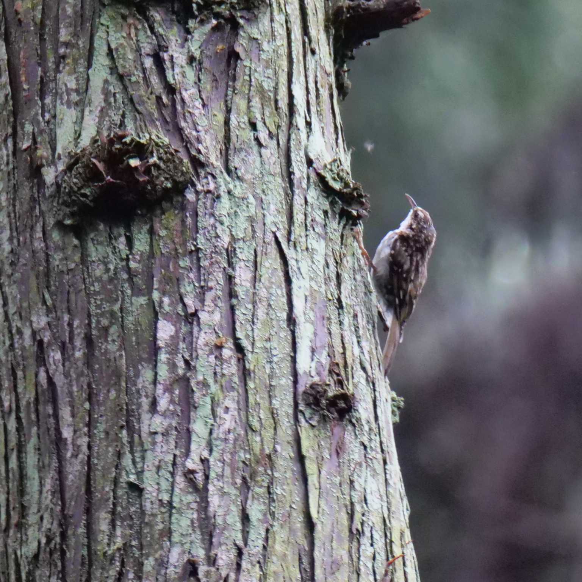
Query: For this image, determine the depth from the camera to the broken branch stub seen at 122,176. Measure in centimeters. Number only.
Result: 82.1
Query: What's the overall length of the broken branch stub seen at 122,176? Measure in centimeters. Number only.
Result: 8.8
